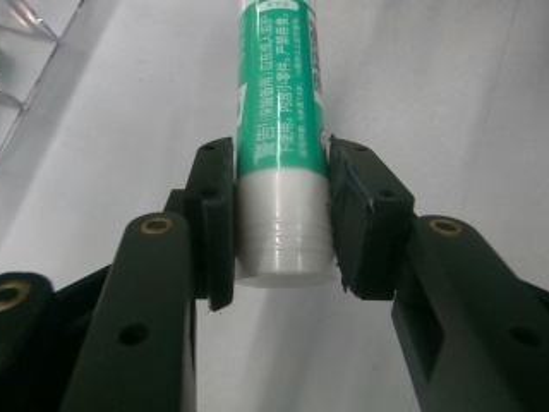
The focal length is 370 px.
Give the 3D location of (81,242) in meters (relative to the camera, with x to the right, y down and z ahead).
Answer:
(-0.088, 0.017, 0.165)

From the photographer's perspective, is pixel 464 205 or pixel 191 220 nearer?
pixel 191 220

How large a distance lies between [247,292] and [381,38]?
5.31 inches

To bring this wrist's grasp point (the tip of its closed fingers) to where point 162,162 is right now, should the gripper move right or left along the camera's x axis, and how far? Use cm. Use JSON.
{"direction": "left", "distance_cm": 5.2}

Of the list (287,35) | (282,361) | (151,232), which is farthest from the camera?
(282,361)

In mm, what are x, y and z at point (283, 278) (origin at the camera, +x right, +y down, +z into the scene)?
(2, 17, 87)

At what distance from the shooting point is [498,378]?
4.9cm

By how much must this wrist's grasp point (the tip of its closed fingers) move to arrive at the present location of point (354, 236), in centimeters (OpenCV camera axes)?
(1.8, 1.1, -2.5)

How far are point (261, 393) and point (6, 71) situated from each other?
208 mm

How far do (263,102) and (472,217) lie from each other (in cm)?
10.8

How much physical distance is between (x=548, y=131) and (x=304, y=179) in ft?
0.44

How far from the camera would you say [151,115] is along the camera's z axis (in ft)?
0.59

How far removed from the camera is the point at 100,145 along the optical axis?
0.584 ft

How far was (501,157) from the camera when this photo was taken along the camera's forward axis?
161mm

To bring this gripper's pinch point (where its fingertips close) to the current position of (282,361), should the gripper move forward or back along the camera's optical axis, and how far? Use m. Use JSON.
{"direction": "forward", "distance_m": 0.037}

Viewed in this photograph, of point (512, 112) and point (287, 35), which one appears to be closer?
point (287, 35)

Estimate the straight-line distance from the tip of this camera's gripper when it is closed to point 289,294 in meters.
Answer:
0.06

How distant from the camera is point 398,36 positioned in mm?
181

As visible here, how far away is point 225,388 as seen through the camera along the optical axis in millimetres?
144

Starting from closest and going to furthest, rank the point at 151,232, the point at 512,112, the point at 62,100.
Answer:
the point at 151,232 → the point at 512,112 → the point at 62,100

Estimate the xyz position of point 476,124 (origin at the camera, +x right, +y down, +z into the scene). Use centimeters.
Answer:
(8.7, -3.5, 16.6)

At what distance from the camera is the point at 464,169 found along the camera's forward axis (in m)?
0.16

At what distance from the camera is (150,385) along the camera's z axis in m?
0.04

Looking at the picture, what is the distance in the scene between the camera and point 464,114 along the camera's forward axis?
0.17 meters

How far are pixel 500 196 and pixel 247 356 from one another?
12.1 centimetres

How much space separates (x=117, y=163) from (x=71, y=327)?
0.12 meters
